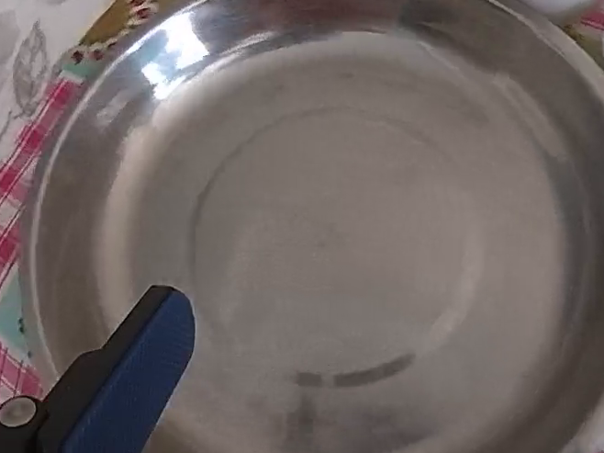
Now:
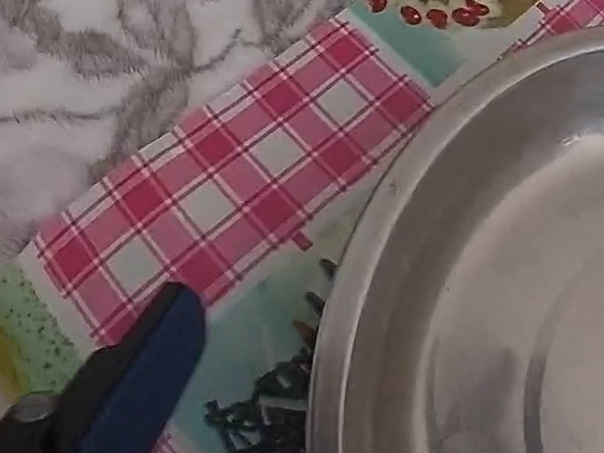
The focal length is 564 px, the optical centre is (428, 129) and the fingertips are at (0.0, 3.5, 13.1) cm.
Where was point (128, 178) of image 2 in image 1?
out of view
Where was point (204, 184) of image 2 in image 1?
[3, 203]
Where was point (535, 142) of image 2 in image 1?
[142, 108]
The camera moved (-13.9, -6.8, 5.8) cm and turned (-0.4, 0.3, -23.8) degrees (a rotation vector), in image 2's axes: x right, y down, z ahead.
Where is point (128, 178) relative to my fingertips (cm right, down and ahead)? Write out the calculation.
In image 1: out of view, so can't triangulate
Estimated depth ≈ 15.1 cm
Right of the camera ≈ -8.9 cm
Down from the camera ≈ 1.5 cm
From the fingertips = (right, down, depth) − fingertips = (-8.9, 1.5, 15.1) − (0.0, 3.5, 13.1) = (-8.9, -2.0, 2.0) cm
Between the fingers? no
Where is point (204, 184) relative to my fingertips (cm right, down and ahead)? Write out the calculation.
In image 1: (3, 203)
Lens distortion: too large to triangulate
Estimated depth ≈ 15.4 cm
Right of the camera ≈ -6.5 cm
Down from the camera ≈ 1.6 cm
From the fingertips = (right, down, depth) − fingertips = (-6.5, 1.6, 15.4) − (0.0, 3.5, 13.1) = (-6.5, -1.9, 2.3) cm
Between the fingers? no
